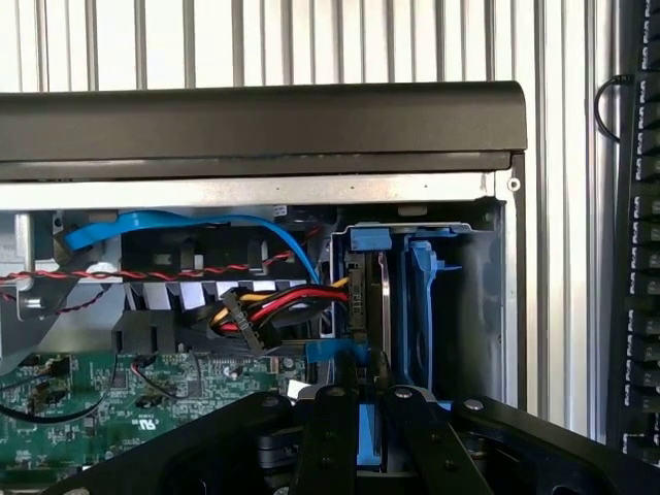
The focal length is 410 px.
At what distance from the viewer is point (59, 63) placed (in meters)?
0.327

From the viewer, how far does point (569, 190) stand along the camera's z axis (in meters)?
0.329

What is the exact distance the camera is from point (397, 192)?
0.155 m

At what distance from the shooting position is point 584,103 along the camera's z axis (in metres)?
0.326

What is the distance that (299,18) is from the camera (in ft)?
1.073

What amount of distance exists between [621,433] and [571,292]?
0.114 meters

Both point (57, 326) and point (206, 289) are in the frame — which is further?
point (57, 326)

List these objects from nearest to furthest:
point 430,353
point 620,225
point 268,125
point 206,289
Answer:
point 268,125 < point 430,353 < point 206,289 < point 620,225

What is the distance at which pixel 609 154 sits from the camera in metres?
0.327

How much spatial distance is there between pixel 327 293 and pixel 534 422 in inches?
3.44

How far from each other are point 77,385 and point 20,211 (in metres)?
0.206

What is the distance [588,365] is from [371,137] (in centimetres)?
30.0

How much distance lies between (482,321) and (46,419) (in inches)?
12.70

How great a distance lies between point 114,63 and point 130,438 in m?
0.301

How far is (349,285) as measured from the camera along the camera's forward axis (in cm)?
17.4

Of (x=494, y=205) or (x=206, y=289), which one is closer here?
(x=494, y=205)

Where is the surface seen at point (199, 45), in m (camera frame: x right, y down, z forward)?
(-0.106, -0.168, 0.327)

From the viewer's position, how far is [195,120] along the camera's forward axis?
155 millimetres

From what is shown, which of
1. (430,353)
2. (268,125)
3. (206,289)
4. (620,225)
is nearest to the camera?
(268,125)

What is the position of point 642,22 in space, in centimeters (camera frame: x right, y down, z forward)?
(23.5, -17.2, 30.2)

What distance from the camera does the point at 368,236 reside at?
0.552ft

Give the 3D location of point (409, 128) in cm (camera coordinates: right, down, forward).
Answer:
(3.0, -4.7, 15.4)

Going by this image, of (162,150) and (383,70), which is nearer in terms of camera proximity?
(162,150)
